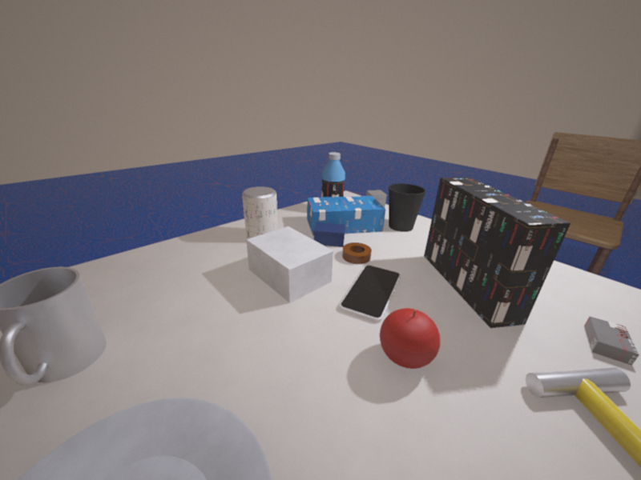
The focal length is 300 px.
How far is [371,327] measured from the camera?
45.0 cm

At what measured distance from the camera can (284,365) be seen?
38.4 centimetres

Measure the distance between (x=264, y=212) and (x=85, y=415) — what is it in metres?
0.430

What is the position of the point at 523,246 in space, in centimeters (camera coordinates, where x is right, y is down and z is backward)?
(26.4, 0.8, -39.0)

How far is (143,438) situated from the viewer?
292 millimetres

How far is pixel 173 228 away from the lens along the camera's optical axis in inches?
93.55

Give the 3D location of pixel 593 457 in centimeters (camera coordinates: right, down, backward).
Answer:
(27.0, 21.5, -29.7)

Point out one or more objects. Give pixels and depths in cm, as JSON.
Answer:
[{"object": "bottle", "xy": [332, 178], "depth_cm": 78.4}, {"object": "phone", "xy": [370, 293], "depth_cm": 51.1}, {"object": "cup", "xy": [404, 206], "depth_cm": 71.4}, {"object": "mug", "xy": [47, 326], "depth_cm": 32.6}]

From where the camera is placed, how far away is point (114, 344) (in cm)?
40.7

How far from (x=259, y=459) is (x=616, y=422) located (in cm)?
36.0

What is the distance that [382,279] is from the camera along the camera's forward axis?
549 millimetres

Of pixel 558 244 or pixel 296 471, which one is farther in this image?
pixel 558 244

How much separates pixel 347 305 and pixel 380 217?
0.313 meters

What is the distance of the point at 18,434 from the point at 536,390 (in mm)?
558

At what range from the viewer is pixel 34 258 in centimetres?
191.8

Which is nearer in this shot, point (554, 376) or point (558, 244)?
point (554, 376)

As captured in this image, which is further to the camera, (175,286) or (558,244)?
(175,286)

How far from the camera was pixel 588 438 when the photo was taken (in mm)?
313
